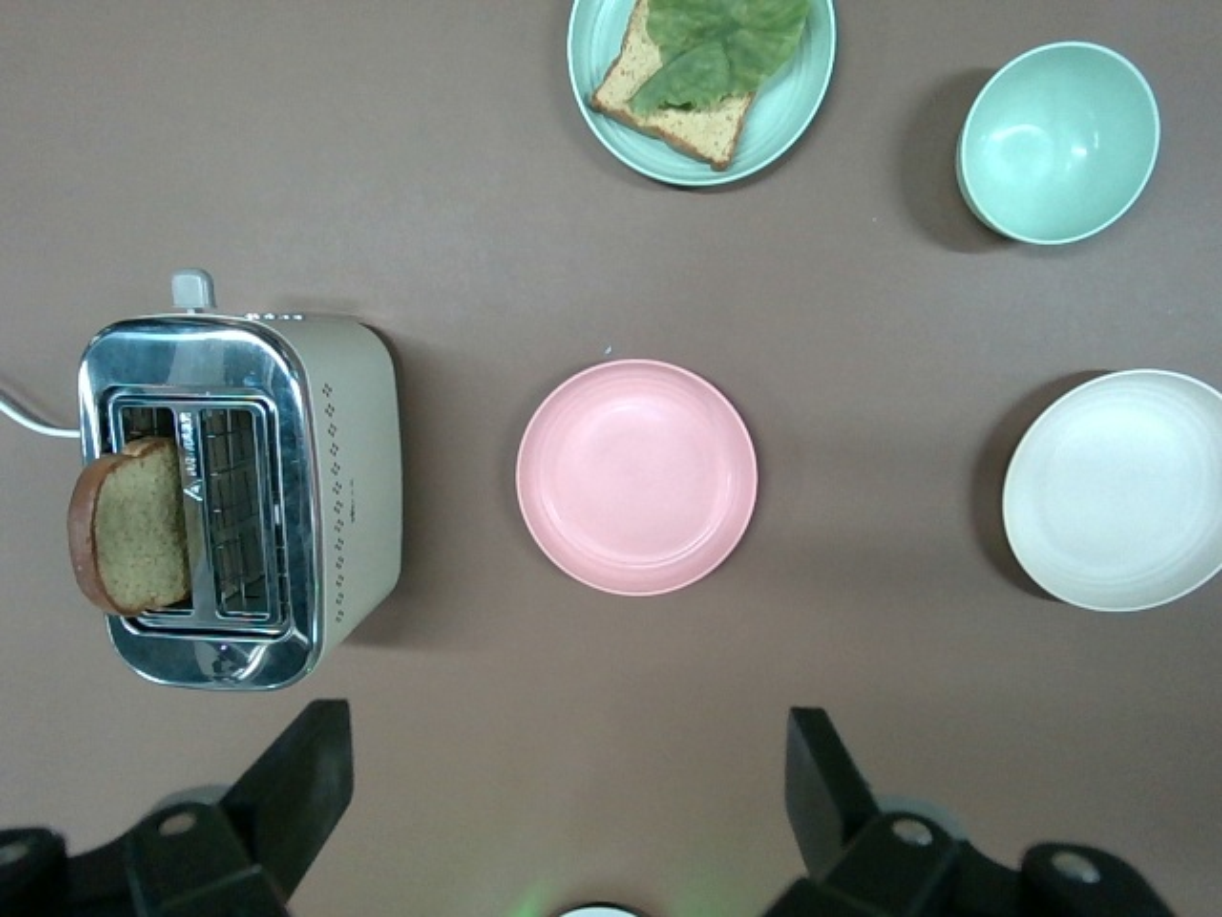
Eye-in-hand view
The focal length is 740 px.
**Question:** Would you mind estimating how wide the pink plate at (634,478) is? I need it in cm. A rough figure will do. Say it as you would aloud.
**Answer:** twenty centimetres

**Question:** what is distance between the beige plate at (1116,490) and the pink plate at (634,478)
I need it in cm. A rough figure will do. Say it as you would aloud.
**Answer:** thirty-nine centimetres

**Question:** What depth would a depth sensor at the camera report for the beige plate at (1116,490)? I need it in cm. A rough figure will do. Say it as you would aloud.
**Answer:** fifty-nine centimetres

